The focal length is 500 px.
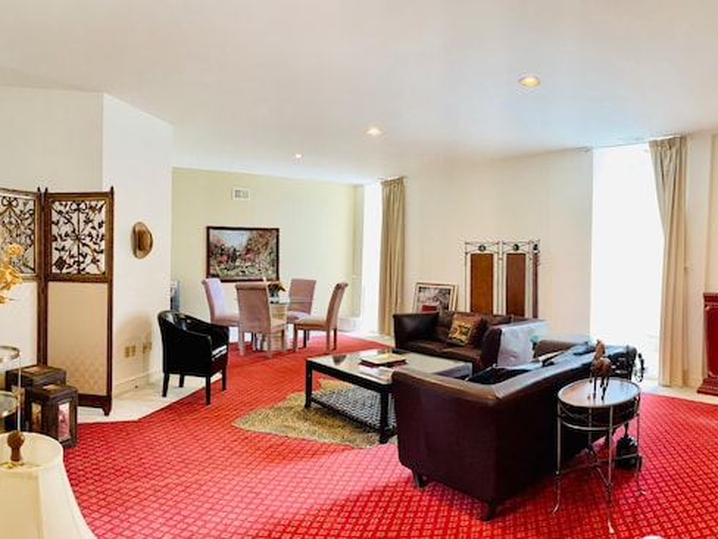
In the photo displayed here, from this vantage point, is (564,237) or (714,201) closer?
(714,201)

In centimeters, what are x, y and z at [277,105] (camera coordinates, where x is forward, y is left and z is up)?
(465, 77, 154)

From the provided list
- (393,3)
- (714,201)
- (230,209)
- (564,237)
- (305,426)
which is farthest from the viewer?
(230,209)

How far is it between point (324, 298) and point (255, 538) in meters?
7.08

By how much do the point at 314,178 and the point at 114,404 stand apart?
5.61 m

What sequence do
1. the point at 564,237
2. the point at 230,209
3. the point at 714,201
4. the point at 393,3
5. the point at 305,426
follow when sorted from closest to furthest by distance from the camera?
the point at 393,3 < the point at 305,426 < the point at 714,201 < the point at 564,237 < the point at 230,209

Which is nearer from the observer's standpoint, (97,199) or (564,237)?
(97,199)

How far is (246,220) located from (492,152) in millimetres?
4337

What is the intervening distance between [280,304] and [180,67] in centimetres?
430

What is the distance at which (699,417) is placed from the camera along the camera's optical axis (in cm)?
449

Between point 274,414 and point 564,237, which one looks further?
point 564,237

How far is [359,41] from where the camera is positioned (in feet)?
10.7

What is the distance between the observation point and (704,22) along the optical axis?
2924 millimetres

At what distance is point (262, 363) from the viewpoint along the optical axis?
6.50 metres

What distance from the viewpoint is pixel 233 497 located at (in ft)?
9.72

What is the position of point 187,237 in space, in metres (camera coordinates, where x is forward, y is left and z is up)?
(8.14, 2.82, 0.52)

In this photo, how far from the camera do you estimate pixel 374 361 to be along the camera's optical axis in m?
4.52

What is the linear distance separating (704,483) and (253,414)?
3.36 metres

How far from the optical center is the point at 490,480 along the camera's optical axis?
2.64m

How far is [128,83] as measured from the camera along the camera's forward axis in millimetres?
4159

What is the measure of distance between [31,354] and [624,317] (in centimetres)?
626

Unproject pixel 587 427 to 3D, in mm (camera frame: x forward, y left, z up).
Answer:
(2730, -1245, -862)

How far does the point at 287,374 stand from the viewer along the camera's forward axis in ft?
19.4
